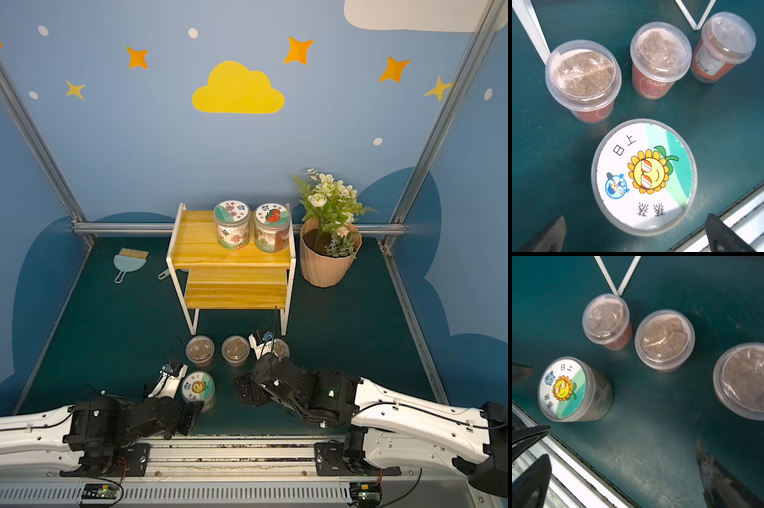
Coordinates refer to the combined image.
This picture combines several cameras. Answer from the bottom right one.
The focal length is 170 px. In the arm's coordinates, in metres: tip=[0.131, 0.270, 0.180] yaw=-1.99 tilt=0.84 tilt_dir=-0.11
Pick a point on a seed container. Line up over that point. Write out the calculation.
Seed container: at (565, 389)
Where the gripper would land: (660, 446)
Error right in the image ≈ -0.111 m
Error up in the image ≈ 0.069 m
Image right, in the arm's axes = (cos(yaw), sin(yaw)) = (cos(-1.99), sin(-1.99)) = (-0.407, -0.913)
Image up, in the arm's axes = (-sin(yaw), cos(yaw)) = (0.913, -0.407)
Move = error right · image right + error up · image up = -0.111 · (-0.407, -0.913) + 0.069 · (0.913, -0.407) = (0.108, 0.073) m
Goal = tip + move = (0.131, 0.270) + (0.108, 0.073) = (0.239, 0.343) m
Distance to move = √(0.108² + 0.073²) = 0.130 m
Lined up to begin with (within 0.02 m)? 0.130 ≥ 0.02, so no
